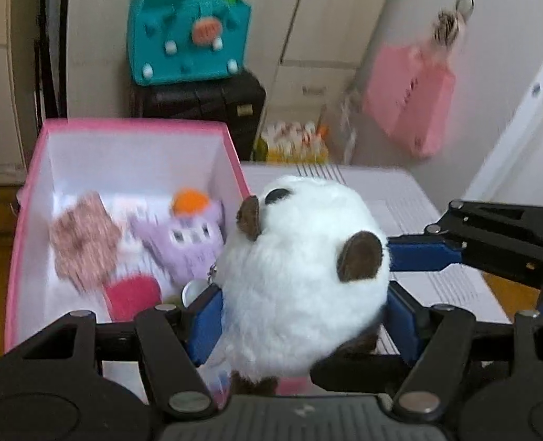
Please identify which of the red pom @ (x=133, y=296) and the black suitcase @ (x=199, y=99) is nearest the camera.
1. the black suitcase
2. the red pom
2
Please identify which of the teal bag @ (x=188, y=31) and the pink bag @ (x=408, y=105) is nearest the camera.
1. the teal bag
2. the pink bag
1
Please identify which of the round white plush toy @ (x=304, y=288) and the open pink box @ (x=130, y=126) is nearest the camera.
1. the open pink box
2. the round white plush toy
2
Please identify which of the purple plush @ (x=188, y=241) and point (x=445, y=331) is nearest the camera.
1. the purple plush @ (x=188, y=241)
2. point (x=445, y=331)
2
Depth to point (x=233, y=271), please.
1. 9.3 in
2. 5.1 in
2
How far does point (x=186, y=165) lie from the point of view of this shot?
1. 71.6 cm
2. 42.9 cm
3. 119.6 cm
2
